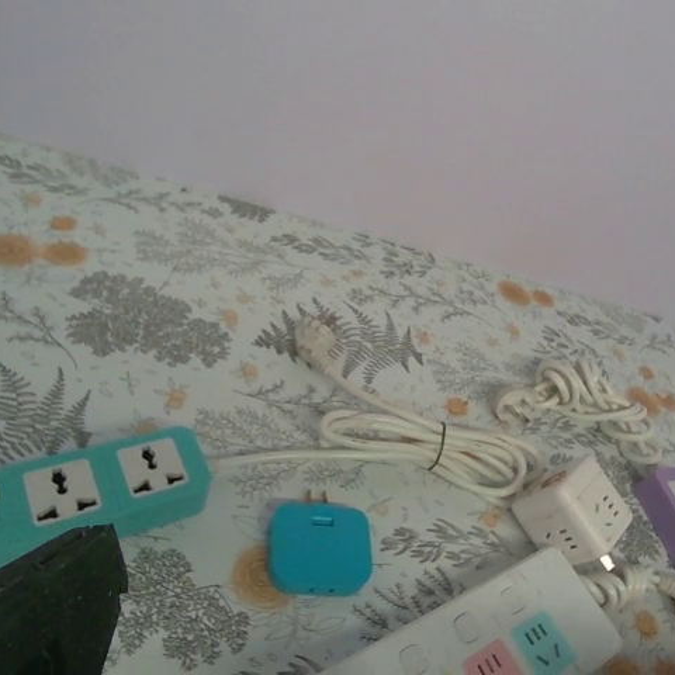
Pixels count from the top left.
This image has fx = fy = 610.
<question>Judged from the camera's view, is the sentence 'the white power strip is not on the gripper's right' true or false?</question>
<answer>false</answer>
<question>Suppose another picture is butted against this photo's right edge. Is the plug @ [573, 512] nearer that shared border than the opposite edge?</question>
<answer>yes</answer>
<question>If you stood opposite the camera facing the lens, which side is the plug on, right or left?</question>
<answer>left</answer>
